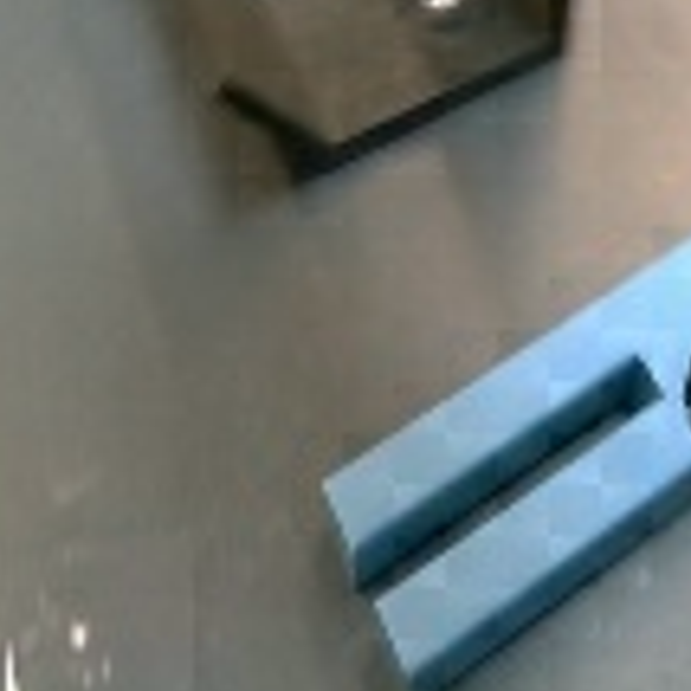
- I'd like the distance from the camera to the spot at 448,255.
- 10.5 in.
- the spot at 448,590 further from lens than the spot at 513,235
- No.
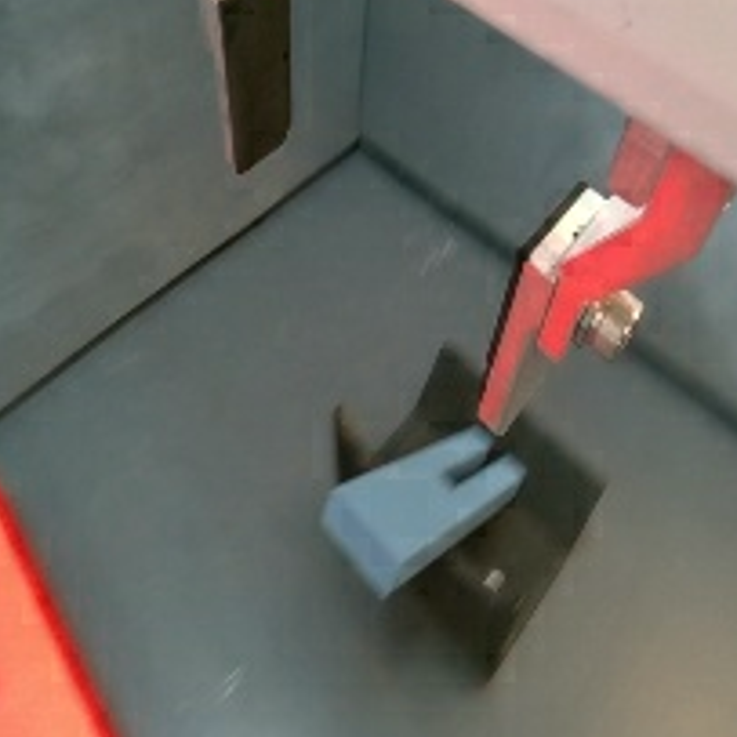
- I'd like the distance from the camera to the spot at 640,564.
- 13.9 in.
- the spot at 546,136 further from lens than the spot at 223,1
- Yes.
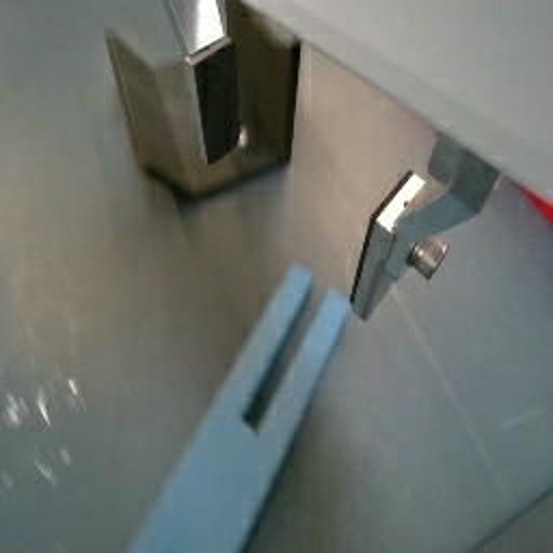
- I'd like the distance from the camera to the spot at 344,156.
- 10.4 in.
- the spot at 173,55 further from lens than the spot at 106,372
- Yes.
